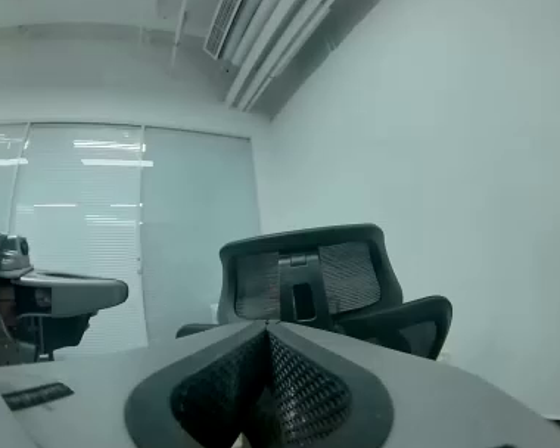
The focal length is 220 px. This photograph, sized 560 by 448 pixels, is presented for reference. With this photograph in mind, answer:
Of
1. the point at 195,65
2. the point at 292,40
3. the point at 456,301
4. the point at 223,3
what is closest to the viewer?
the point at 456,301

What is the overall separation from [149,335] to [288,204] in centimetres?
165.2

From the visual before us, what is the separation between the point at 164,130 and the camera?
5.859ft

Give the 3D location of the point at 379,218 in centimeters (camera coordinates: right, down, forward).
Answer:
(61.6, -2.6, 131.8)

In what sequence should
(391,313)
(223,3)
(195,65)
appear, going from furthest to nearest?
(195,65) > (223,3) > (391,313)

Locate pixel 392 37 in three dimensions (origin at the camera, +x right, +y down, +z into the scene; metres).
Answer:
(0.739, -1.174, 1.063)

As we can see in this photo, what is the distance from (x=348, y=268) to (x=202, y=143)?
1999 millimetres

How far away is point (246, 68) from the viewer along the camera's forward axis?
5.612ft

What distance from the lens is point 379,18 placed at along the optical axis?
1102 millimetres

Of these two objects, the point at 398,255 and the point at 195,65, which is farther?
the point at 195,65

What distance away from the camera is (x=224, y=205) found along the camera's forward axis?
1973 millimetres

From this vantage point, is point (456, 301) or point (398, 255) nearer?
point (456, 301)

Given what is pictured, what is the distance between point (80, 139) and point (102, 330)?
1.554 m

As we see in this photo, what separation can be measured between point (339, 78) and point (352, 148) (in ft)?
1.962

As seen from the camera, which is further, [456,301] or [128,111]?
[128,111]

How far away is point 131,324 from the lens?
56.05 inches

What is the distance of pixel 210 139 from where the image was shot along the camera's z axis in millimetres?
2000

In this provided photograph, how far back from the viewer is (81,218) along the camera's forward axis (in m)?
1.355

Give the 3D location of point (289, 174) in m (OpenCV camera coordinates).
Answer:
(0.095, -0.480, 2.124)

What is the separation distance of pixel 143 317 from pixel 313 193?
167.4cm

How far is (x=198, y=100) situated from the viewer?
1.989 metres

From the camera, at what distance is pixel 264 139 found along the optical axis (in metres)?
2.324

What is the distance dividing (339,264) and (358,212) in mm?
1195
